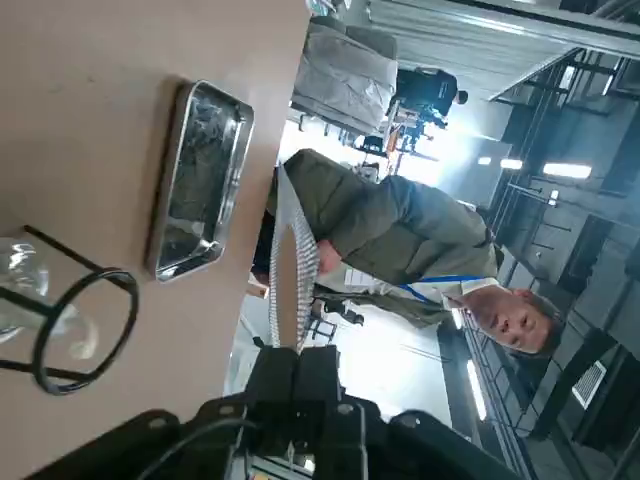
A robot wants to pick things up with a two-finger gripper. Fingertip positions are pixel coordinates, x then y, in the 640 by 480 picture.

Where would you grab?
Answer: [[57, 364], [73, 333]]

